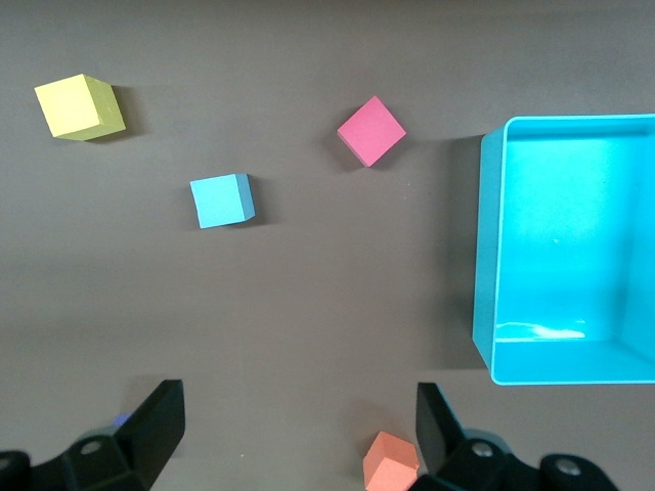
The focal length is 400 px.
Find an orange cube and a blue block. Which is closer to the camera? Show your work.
Orange cube: pixel (392, 459), depth ≈ 56.7 cm
Blue block: pixel (223, 198), depth ≈ 48.0 cm
Comparison: 48.0 < 56.7
Closer to the camera: blue block
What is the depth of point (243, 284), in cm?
57.6
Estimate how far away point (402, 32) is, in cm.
50.8
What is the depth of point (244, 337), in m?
0.59
